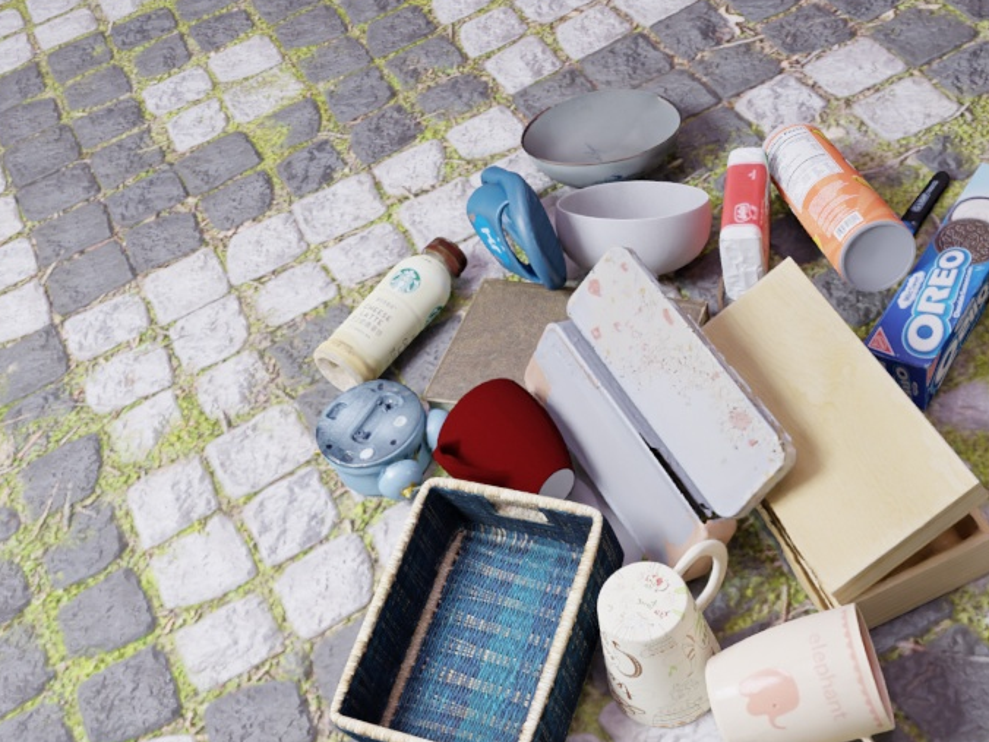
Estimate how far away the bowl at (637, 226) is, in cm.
116.2
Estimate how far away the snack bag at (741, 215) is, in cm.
114.8
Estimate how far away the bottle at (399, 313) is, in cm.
118.0
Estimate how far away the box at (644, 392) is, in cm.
96.9
